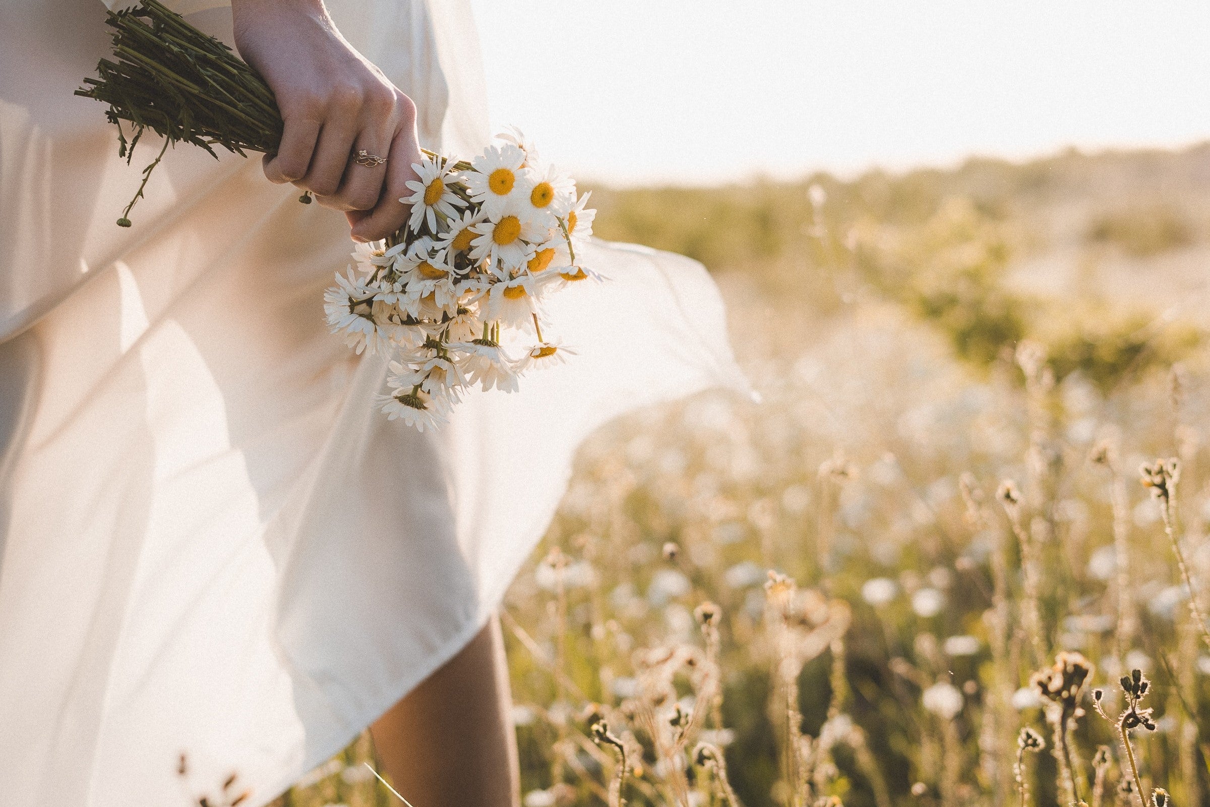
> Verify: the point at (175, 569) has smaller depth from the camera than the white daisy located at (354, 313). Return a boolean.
False
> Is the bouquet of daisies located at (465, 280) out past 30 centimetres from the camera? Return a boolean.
True
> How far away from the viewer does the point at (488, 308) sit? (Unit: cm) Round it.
69
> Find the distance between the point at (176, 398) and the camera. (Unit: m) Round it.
0.84
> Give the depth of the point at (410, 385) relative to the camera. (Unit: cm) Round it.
70
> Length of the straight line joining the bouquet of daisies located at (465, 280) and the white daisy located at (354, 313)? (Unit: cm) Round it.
7
